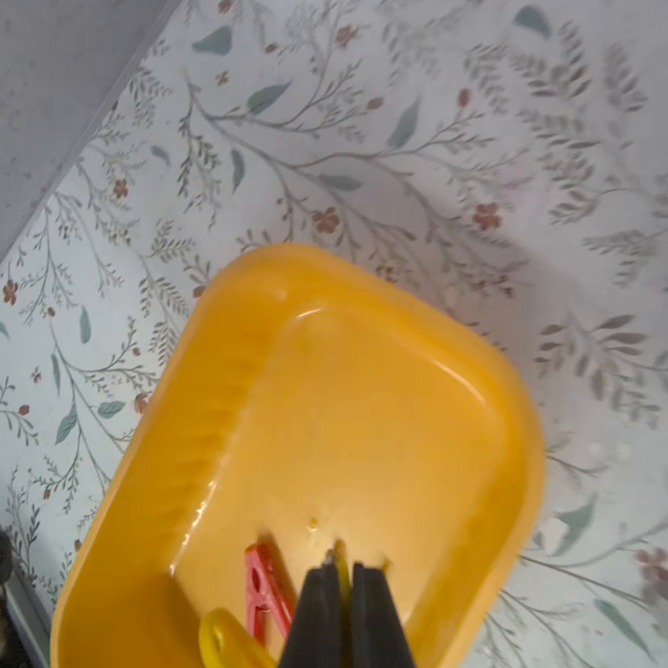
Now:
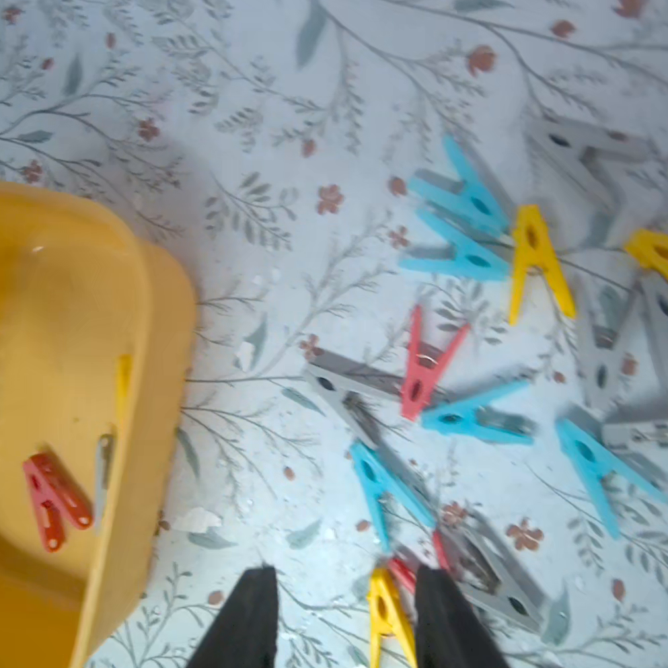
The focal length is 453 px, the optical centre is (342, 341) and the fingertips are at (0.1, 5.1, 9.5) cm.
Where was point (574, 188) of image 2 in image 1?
out of view
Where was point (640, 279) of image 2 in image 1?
out of view
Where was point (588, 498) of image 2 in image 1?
out of view
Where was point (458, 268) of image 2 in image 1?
out of view
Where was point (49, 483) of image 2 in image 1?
[269, 585]
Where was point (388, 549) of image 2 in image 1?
out of view
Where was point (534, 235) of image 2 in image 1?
out of view
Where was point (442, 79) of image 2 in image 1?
out of view
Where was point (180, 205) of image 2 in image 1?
[507, 320]
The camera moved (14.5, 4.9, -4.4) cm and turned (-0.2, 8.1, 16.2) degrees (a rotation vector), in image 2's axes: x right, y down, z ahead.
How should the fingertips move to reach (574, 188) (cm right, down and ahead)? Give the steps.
Match in image 1: out of view, so can't triangulate
Depth ≈ 23.1 cm
Right of the camera ≈ 11.8 cm
Down from the camera ≈ -7.3 cm
Offset = (right, down, depth) − fingertips = (11.8, -7.3, 23.1) − (0.1, 5.1, 9.5) = (11.7, -12.4, 13.6) cm
Would closing now pinch that exact spot? no
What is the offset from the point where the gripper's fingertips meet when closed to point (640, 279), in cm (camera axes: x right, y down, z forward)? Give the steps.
Match in image 1: out of view, so can't triangulate
Depth ≈ 21.6 cm
Right of the camera ≈ 14.2 cm
Down from the camera ≈ -2.8 cm
Offset = (right, down, depth) − fingertips = (14.2, -2.8, 21.6) − (0.1, 5.1, 9.5) = (14.1, -7.9, 12.1) cm
Would closing now pinch that exact spot? no
